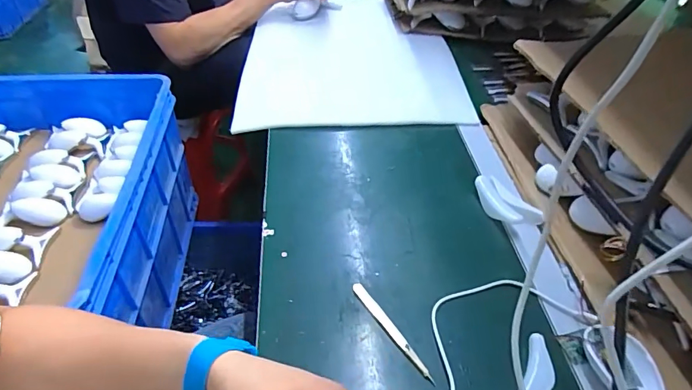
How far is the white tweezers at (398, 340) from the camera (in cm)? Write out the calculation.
Opposite edges: (354, 283), (434, 384)
Actual size across the view ≈ 13.2 cm
Size in the image = √((434 - 354)² + (384 - 283)²) = 129 px
Focal length ≈ 430 px
Distance from the camera = focal length · actual size / size in the image = 430 · 13.2 / 129 = 44.0 cm
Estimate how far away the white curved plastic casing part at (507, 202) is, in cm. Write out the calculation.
Opposite edges: (475, 178), (541, 224)
Actual size across the view ≈ 10.2 cm
Size in the image = √((541 - 475)² + (224 - 178)²) = 80 px
Distance from the camera = focal length · actual size / size in the image = 430 · 10.2 / 80 = 54.8 cm
